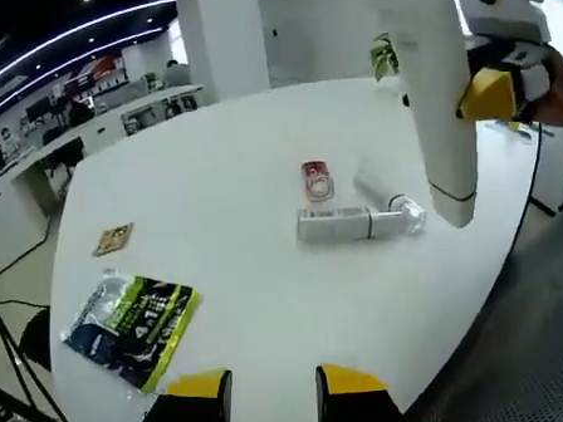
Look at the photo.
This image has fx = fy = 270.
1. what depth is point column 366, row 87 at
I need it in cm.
116.0 centimeters or so.
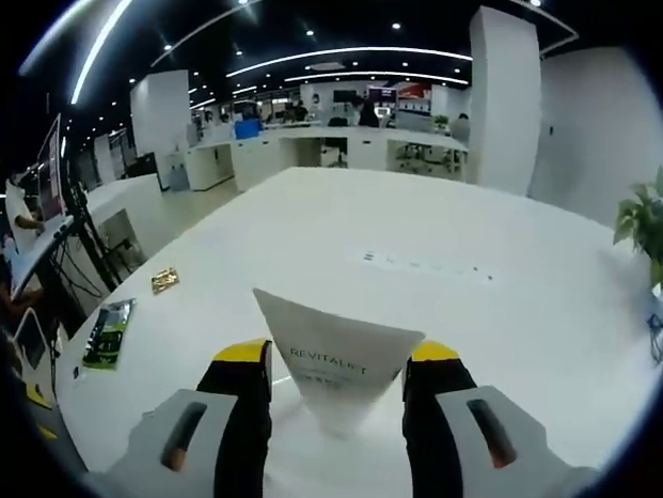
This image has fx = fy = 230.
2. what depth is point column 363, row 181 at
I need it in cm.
75.7 centimeters or so.
